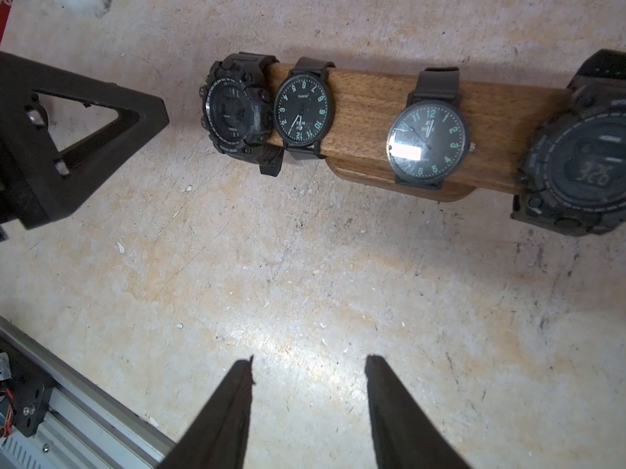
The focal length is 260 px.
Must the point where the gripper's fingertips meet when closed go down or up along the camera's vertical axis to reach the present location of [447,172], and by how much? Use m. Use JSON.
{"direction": "up", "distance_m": 0.079}

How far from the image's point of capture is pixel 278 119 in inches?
6.74

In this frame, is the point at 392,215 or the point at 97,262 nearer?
the point at 392,215

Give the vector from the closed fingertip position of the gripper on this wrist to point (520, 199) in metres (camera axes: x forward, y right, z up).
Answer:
(0.046, 0.111, 0.066)

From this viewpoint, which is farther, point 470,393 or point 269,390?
point 269,390

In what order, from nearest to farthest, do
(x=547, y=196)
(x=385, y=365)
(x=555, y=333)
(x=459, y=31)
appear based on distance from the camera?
(x=385, y=365)
(x=547, y=196)
(x=555, y=333)
(x=459, y=31)

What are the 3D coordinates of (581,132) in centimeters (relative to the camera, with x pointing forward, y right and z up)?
(11.6, 11.5, 4.1)

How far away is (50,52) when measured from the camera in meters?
0.398

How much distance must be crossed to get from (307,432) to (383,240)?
0.567 feet

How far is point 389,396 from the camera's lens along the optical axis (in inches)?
2.97

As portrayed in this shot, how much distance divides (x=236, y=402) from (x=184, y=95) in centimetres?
33.7

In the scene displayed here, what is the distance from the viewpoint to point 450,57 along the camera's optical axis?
227 millimetres

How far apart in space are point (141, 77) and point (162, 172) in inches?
5.16

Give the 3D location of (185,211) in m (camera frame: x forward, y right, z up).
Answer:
(0.296, -0.146, 0.025)

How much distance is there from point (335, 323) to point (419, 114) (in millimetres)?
169

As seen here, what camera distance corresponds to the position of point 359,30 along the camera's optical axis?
25.3cm

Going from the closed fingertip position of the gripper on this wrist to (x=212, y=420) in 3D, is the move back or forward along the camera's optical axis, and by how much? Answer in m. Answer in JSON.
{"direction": "back", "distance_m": 0.030}

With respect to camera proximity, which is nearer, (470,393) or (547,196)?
(547,196)

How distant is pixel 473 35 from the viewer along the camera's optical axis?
0.223m

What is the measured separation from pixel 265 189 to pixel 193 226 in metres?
0.094

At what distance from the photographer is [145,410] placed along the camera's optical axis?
288 mm

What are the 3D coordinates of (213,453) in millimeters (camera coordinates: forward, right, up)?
(60, -23, -47)

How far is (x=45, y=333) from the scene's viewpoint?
34.6 cm

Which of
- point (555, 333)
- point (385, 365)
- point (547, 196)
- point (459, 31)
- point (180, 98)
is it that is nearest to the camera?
point (385, 365)

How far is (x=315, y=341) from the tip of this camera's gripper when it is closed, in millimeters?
151

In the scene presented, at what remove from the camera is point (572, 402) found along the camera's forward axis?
186 mm
